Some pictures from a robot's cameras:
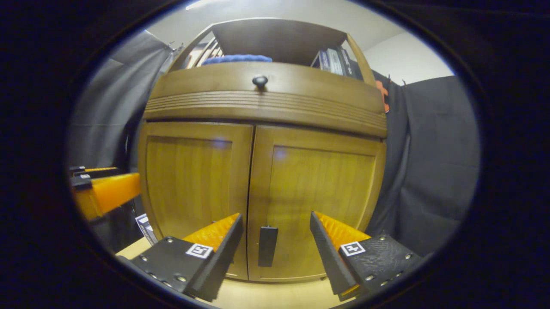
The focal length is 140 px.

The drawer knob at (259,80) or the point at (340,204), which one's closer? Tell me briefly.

It's the drawer knob at (259,80).

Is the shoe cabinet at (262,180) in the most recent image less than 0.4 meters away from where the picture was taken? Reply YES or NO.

YES

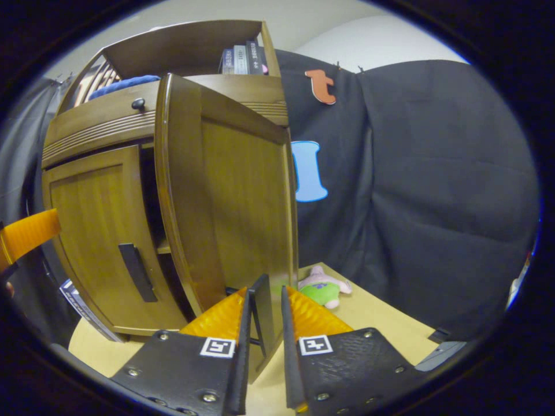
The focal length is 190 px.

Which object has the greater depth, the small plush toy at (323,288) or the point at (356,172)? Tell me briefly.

My answer is the point at (356,172).

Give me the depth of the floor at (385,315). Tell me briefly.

Approximately 0.448 meters.

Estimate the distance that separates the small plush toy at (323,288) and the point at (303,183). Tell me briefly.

0.517 meters or so.

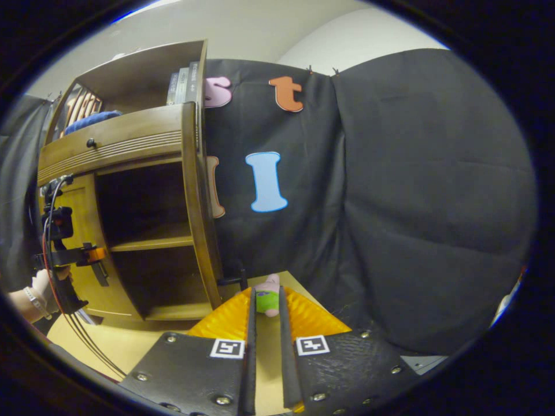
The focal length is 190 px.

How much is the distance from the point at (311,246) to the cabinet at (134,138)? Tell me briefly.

Somewhere around 1.000 meters.

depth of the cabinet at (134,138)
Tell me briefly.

Approximately 0.302 meters.

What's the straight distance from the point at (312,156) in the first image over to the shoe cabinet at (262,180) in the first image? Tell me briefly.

They're about 0.093 meters apart.

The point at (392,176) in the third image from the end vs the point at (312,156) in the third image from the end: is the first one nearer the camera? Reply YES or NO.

NO

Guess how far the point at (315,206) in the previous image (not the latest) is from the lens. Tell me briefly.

Estimated at 0.901 meters.

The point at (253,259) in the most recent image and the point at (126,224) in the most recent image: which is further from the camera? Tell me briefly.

The point at (253,259) in the most recent image sits farther back.

